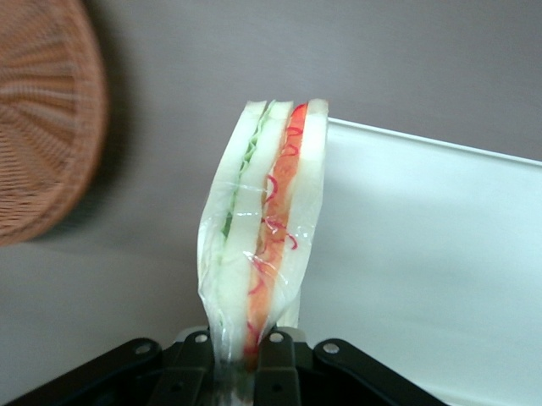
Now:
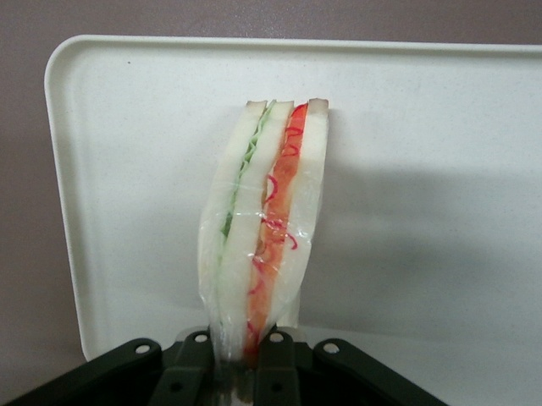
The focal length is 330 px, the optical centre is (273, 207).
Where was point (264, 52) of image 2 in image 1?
[434, 144]
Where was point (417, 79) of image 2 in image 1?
[530, 178]
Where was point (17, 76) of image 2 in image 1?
hidden
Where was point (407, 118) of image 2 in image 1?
[517, 201]
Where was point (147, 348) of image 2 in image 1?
on the gripper
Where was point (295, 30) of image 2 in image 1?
[458, 134]
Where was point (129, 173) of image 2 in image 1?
hidden
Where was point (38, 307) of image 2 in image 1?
hidden
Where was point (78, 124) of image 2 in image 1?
hidden
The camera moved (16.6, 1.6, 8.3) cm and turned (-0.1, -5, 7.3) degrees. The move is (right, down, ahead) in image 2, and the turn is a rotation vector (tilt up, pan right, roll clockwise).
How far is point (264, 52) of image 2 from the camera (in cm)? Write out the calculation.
Same point in image 1: (434, 144)
Lens distortion: small
Corrected for the turn = (434, 144) rotated by (0.1, 5, -7.3) degrees = (461, 118)
Parallax in x = 461 - 264 = 197 px
Pixels from centre = 461 - 273 = 188 px
Depth = (focal length · move right - pixels from centre · move ahead) / parallax = (330 · 16.6 - 188 · 8.3) / 197 = (5478 - 1560.4) / 197 = 3917.6 / 197 = 19.9 cm
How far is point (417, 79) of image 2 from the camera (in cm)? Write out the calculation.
Same point in image 1: (530, 178)
Lens distortion: small
Corrected for the turn = (530, 178) rotated by (0.1, 5, -7.3) degrees = (573, 138)
Parallax in x = 573 - 417 = 156 px
Pixels from centre = 573 - 273 = 300 px
Depth = (focal length · move right - pixels from centre · move ahead) / parallax = (330 · 16.6 - 300 · 8.3) / 156 = (5478 - 2490) / 156 = 2988 / 156 = 19.2 cm
